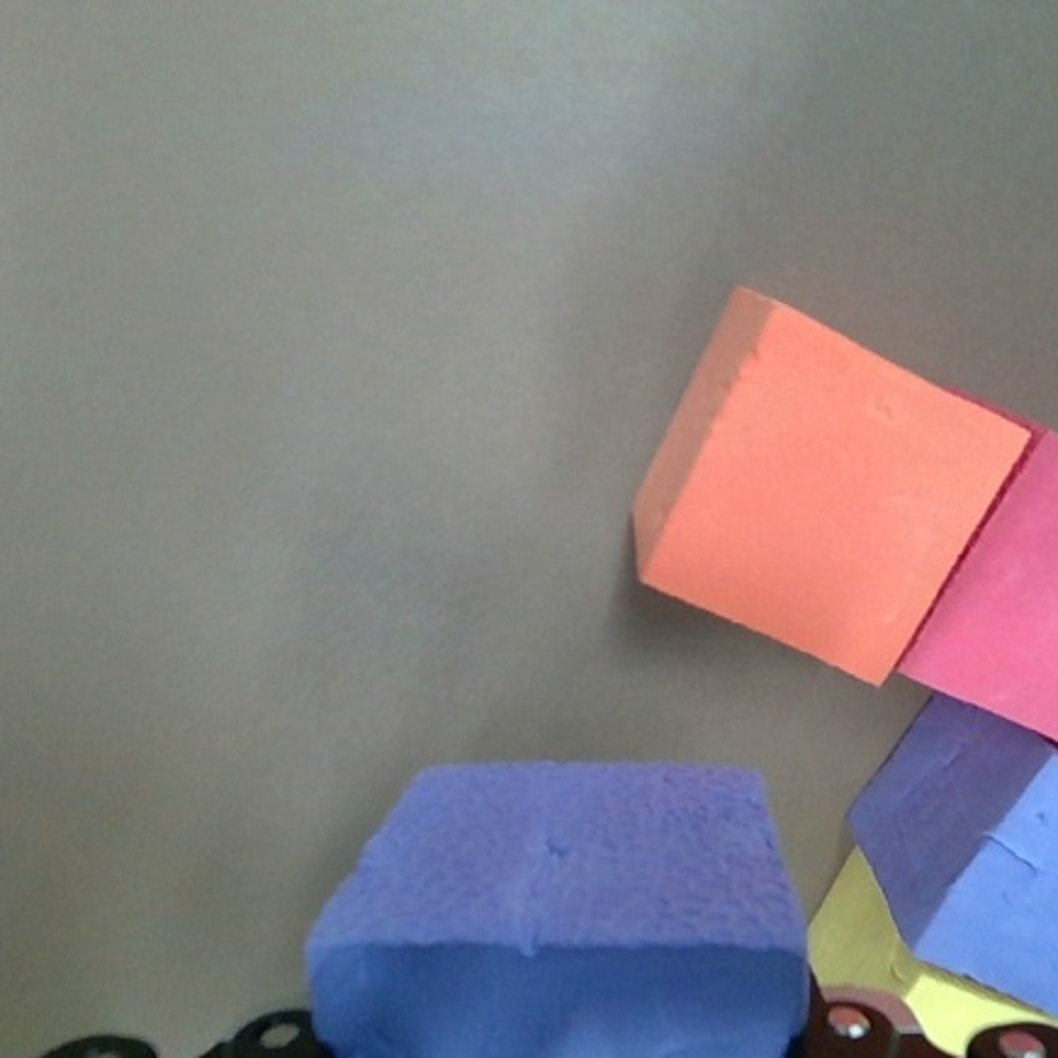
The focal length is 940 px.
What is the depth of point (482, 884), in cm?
11.6
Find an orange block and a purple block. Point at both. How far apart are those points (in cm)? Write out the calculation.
Orange block: pixel (815, 497), depth ~ 18.6 cm
Purple block: pixel (1030, 876), depth ~ 21.9 cm
Offset across the image ~ 10.2 cm
Depth offset = 21.9 - 18.6 = 3.3 cm
Total distance = sqrt(offset across the image**2 + depth offset**2) = sqrt(10.2**2 + 3.3**2) = 10.7 cm
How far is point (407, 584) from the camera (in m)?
0.26
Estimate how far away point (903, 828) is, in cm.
25.1
